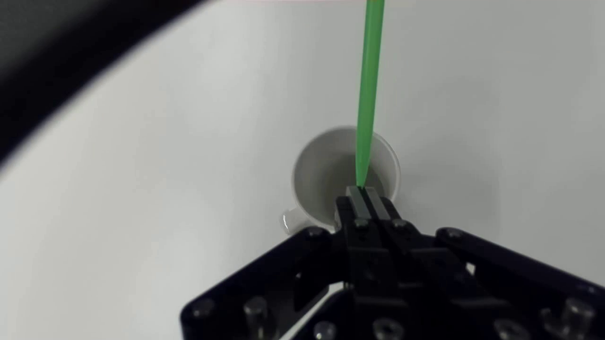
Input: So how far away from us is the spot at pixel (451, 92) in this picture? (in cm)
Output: That's 35.9cm.
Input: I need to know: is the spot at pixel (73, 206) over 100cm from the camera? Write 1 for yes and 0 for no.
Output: 0
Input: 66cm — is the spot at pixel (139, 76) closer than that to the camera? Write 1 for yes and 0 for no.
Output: 1
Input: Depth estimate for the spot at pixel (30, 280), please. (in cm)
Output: The camera is 46.1cm from the spot at pixel (30, 280).
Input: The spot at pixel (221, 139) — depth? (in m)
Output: About 0.432m from the camera.
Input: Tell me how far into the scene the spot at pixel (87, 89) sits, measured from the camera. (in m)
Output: About 0.536m from the camera.
